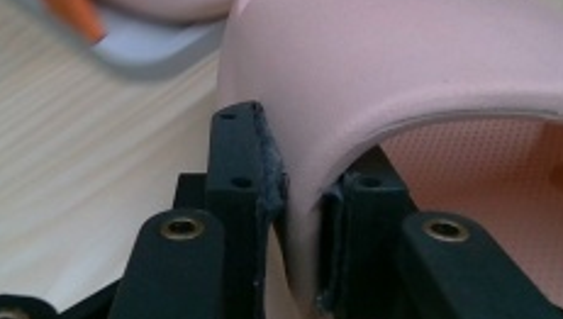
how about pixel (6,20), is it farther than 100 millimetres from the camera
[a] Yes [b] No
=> a
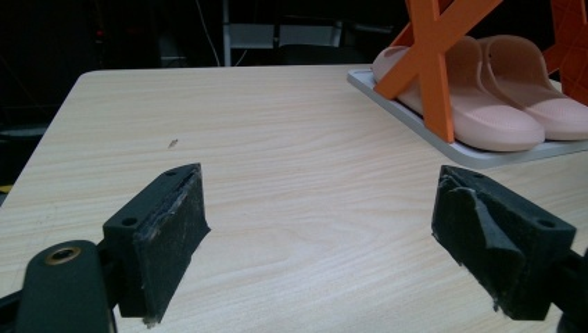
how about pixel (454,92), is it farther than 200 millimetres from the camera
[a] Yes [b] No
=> a
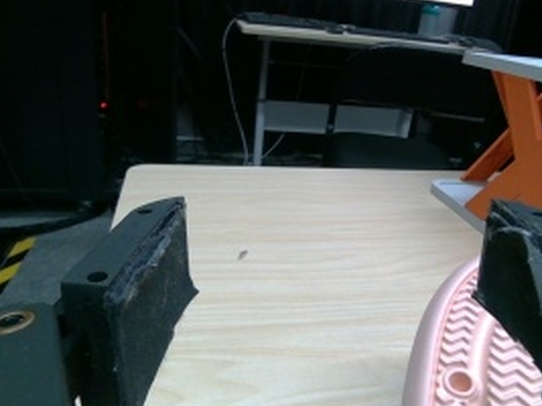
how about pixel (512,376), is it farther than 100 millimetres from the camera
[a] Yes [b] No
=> a
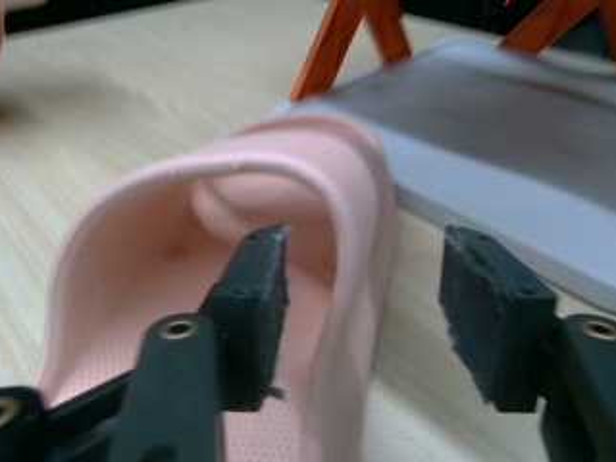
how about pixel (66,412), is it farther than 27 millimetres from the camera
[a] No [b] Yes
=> b
